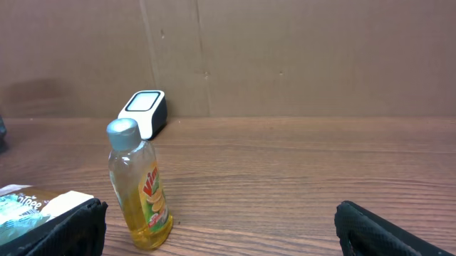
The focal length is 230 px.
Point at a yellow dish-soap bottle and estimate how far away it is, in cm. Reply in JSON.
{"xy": [133, 169], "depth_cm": 24.7}
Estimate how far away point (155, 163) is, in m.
0.269
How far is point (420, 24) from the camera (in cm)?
47.1
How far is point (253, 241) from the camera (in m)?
0.285
